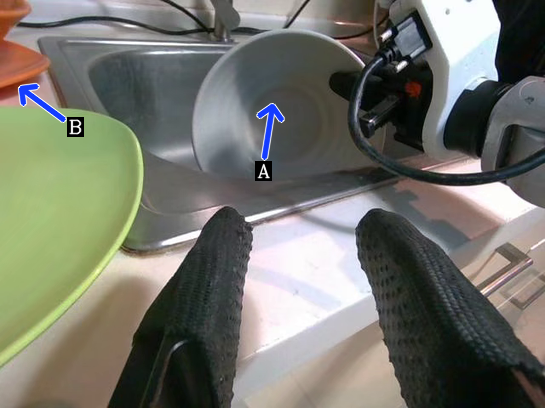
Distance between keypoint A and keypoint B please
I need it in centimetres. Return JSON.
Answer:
{"estimate_cm": 22.1}
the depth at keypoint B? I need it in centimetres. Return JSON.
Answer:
{"estimate_cm": 29.9}
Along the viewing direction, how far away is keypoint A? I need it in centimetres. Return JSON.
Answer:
{"estimate_cm": 29.7}
